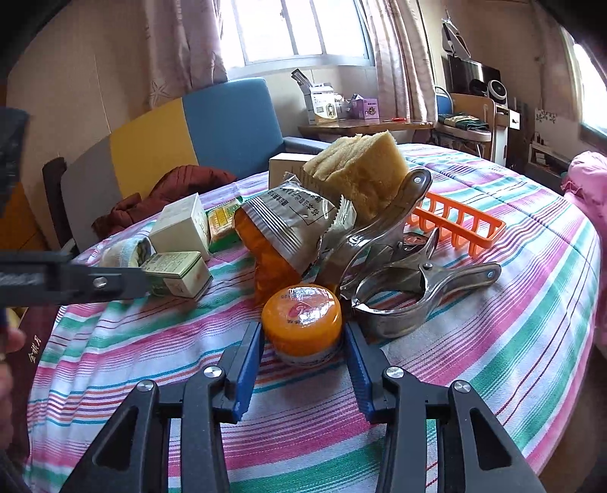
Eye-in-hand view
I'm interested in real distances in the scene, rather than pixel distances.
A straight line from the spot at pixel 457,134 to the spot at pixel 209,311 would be 163.6 centimeters long.
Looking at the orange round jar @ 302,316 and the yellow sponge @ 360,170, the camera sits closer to the orange round jar.
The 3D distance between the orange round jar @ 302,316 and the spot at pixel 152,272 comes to 14.2 centimeters.
